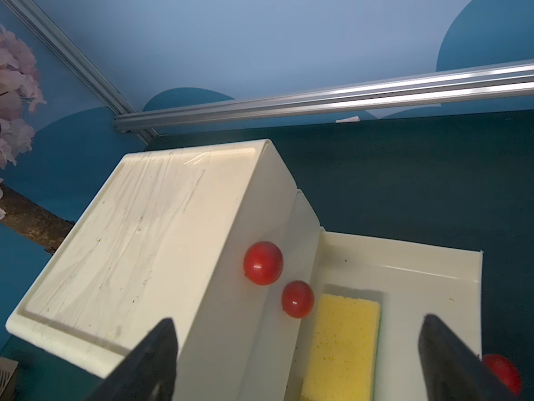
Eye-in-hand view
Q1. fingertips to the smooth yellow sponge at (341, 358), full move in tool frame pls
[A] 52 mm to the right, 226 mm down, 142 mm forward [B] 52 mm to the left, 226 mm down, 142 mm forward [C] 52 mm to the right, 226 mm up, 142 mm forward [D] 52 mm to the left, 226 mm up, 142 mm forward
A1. A

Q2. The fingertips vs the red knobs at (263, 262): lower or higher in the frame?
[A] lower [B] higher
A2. A

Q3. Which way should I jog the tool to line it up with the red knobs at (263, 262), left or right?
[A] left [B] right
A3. A

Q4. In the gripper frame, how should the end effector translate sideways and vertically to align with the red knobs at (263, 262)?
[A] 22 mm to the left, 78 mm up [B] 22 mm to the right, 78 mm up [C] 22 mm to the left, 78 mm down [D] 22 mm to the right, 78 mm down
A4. C

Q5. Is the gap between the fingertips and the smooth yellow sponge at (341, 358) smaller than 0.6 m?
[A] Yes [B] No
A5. A

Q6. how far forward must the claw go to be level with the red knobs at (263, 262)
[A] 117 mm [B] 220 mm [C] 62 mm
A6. A

